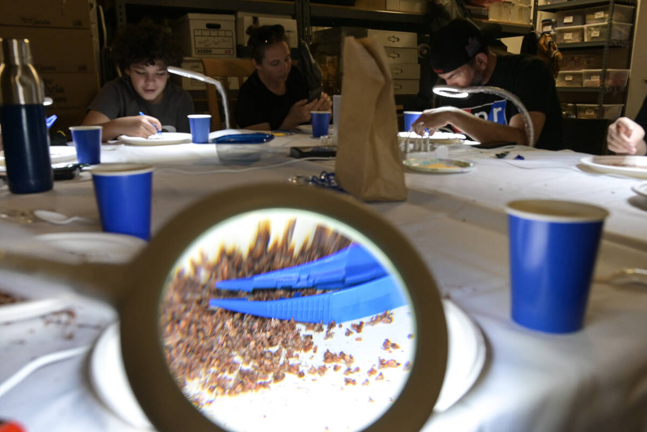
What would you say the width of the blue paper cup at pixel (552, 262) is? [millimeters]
68

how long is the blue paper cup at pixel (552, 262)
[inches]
4.1

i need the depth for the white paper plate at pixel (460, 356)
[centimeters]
46.7

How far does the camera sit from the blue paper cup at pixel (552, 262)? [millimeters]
490

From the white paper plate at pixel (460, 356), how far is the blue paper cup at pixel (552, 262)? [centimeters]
10.7

